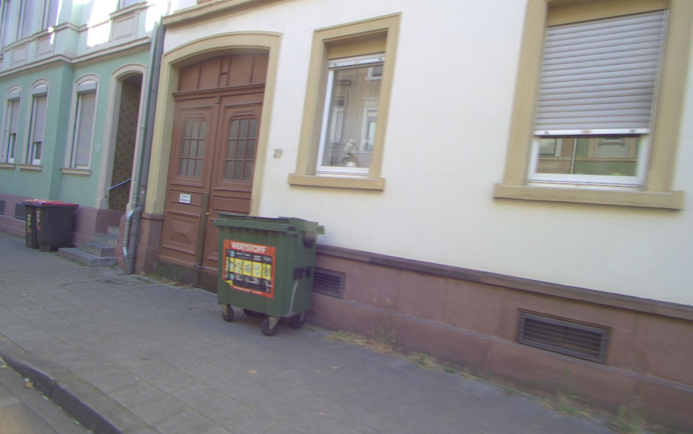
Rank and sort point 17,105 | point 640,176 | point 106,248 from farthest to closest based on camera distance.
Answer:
1. point 17,105
2. point 106,248
3. point 640,176

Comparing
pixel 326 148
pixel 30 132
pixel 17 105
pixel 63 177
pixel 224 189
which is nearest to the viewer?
pixel 326 148

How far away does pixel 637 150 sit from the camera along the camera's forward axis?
3.96 meters

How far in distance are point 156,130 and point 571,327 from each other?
7450mm

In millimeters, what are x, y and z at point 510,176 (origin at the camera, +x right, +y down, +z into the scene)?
(1701, -403, 3974)

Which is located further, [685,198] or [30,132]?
[30,132]

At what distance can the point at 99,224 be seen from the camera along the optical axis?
8692 mm

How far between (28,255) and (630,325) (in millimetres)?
10060

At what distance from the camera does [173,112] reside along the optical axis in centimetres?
762

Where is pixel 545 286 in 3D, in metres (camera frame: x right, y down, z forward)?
(1.90, 0.64, 3.62)

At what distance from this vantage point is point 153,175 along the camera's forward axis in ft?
24.6

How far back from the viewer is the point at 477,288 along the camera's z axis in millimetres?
3972

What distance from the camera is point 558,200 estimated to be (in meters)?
3.62

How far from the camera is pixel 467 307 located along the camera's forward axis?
4004 millimetres

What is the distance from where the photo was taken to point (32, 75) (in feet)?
35.7

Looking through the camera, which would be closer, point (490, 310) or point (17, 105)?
point (490, 310)

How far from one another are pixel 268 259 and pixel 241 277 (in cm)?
50

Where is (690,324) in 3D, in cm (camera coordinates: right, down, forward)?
(279, 84, 301)

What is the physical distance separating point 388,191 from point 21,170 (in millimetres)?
11238

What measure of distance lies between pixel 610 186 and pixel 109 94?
9622 millimetres

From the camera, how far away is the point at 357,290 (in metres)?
4.79

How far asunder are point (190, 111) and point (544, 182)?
245 inches

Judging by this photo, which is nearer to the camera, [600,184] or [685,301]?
[685,301]
